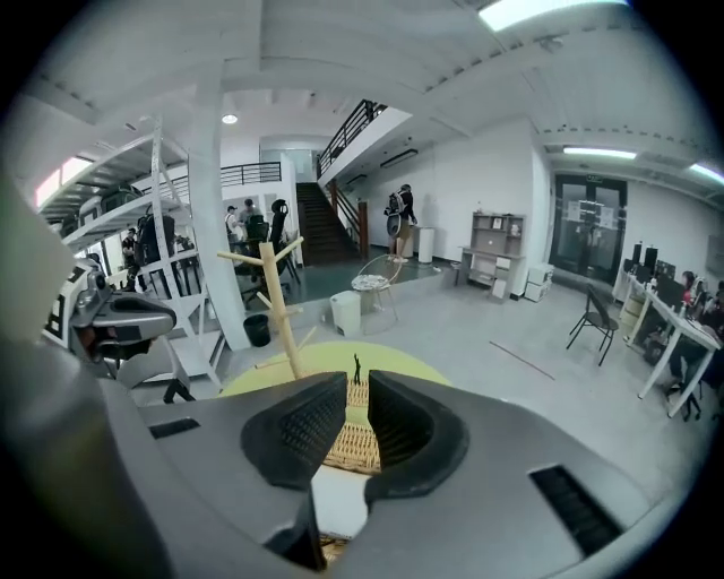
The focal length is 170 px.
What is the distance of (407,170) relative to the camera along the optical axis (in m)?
3.644

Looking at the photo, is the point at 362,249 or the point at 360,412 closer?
the point at 360,412

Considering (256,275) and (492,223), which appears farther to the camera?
(492,223)

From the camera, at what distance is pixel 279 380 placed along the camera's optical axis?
0.398 metres

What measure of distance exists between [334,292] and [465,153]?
10.945 feet

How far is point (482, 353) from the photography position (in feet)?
4.382

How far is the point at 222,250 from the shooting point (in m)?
1.215

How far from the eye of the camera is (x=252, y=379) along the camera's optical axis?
39.5 cm

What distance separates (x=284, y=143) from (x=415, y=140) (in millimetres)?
5608

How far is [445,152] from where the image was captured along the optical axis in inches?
104.87

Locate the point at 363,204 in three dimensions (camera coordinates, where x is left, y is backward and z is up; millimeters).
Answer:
(-58, -3501, 1784)

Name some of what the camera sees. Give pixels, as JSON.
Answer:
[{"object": "wicker lid", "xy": [354, 435]}]

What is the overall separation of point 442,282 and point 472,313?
868 millimetres

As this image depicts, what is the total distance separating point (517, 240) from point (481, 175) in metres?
1.248

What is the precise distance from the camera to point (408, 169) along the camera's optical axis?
3.604 metres

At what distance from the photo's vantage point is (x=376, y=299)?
2147mm

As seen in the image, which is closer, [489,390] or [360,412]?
[360,412]

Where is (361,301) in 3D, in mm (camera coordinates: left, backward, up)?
(-5, -2086, -190)
